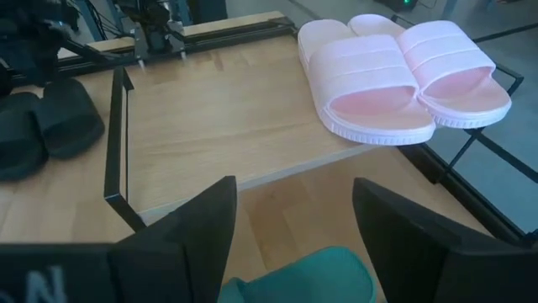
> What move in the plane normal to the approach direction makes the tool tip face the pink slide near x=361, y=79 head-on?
0.082 m to the right; 0.026 m up
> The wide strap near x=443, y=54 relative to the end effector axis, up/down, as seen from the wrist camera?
0.050 m up
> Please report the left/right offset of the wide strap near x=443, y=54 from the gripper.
0.174 m to the right
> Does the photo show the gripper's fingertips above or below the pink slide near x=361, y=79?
below
